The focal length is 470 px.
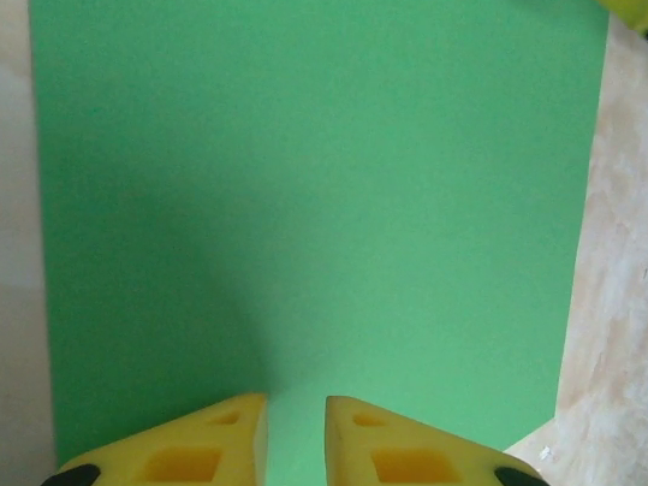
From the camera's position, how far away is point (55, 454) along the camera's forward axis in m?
0.073

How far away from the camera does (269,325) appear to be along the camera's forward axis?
0.098m

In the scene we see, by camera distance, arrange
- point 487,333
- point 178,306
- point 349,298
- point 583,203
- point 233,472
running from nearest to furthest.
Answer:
point 233,472, point 178,306, point 349,298, point 487,333, point 583,203

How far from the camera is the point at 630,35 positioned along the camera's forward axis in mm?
201

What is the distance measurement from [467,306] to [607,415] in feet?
0.576

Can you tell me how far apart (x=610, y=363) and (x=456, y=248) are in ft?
0.551

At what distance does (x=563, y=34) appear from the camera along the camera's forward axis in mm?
164

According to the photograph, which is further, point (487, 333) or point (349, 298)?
point (487, 333)

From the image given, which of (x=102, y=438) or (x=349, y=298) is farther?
(x=349, y=298)

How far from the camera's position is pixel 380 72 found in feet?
0.356

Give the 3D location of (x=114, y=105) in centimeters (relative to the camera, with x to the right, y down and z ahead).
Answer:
(-3.2, -2.1, 7.1)

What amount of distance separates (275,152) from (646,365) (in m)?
0.305

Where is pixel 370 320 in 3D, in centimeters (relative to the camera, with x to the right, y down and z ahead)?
(1.2, 1.9, 12.0)

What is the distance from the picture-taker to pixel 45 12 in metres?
0.063

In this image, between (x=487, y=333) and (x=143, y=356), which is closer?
(x=143, y=356)

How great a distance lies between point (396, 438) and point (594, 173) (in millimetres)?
171

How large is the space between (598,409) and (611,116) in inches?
5.86

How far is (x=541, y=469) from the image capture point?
212mm

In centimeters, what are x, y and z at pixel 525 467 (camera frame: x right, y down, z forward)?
(2.8, 3.1, 6.7)

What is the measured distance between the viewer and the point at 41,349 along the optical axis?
0.069 metres

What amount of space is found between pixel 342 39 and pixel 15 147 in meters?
0.066

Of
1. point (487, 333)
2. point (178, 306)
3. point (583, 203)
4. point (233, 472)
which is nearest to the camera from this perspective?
point (233, 472)

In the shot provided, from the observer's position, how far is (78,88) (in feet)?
0.221
